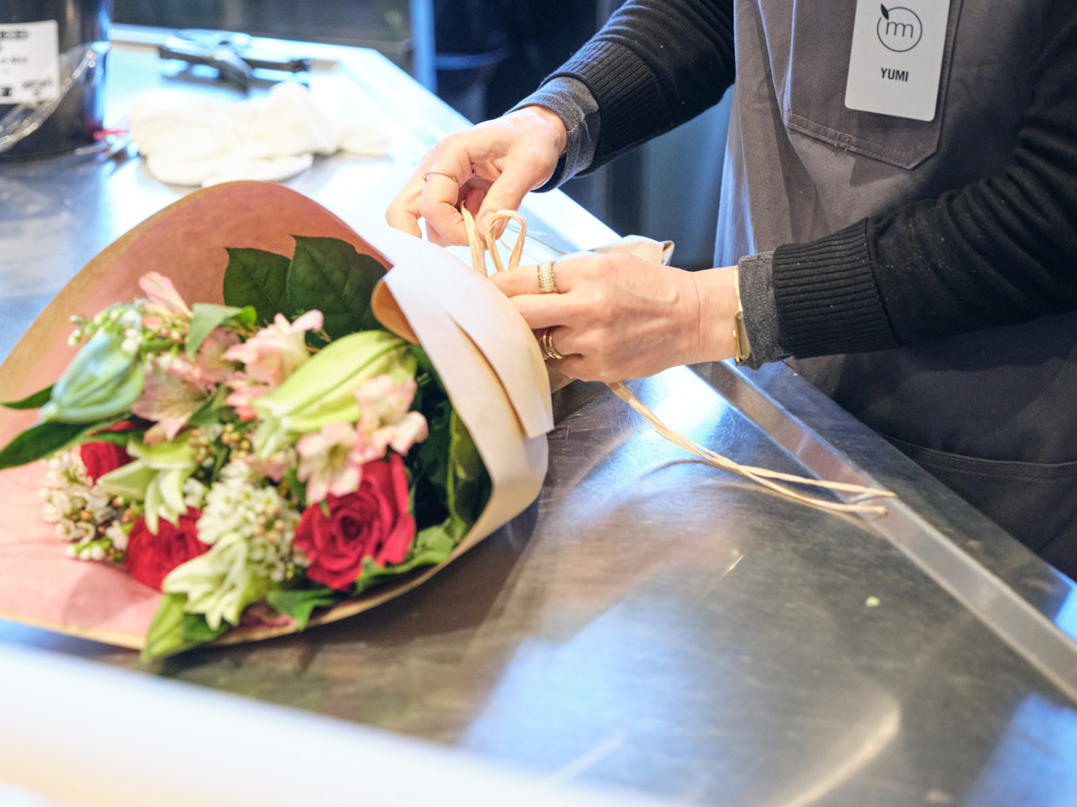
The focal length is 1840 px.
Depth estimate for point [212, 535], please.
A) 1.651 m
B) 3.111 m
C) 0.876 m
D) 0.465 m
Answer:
C
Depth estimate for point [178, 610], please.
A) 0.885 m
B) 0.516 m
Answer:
A
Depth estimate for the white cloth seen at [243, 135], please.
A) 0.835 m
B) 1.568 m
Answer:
B
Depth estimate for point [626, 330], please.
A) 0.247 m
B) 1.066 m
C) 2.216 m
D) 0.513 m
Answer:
B
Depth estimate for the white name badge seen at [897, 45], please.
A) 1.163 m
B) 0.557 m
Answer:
A
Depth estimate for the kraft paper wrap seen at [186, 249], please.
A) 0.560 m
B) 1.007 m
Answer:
B
